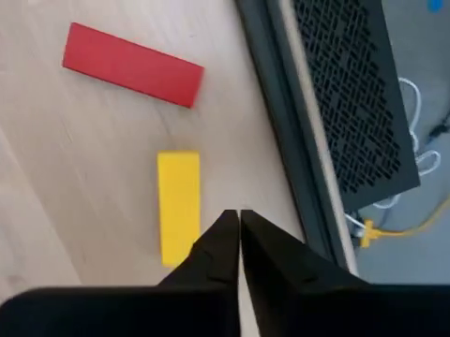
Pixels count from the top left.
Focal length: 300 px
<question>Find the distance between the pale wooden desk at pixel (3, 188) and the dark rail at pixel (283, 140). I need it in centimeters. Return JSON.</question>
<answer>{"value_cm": 18.3}</answer>
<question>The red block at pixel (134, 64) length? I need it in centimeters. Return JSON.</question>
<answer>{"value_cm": 7.7}</answer>
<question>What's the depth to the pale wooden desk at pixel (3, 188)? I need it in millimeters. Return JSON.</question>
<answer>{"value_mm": 196}</answer>
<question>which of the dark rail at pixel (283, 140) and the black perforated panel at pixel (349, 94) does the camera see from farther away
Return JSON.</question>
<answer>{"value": "black perforated panel"}</answer>
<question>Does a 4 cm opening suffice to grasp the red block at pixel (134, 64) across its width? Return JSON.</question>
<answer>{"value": true}</answer>
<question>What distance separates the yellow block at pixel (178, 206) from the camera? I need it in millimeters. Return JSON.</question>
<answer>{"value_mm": 192}</answer>
